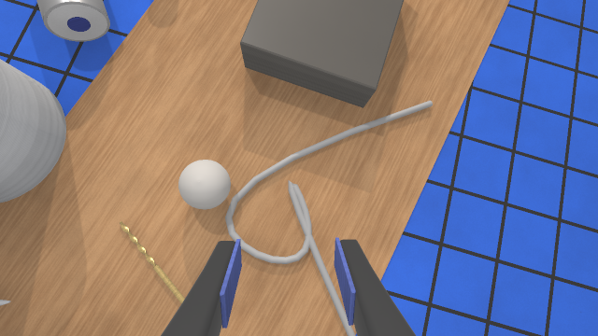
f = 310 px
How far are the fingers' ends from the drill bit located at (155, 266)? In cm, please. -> 10.0 centimetres away.
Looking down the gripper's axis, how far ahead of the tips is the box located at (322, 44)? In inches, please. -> That'd be 3.5 inches.
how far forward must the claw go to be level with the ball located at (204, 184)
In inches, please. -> Around 2.0 inches to go.
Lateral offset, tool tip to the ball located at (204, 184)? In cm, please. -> Roughly 4.3 centimetres left for the ball located at (204, 184).
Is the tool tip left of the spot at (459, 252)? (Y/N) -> Y
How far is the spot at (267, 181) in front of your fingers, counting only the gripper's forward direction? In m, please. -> Around 0.080 metres forward.
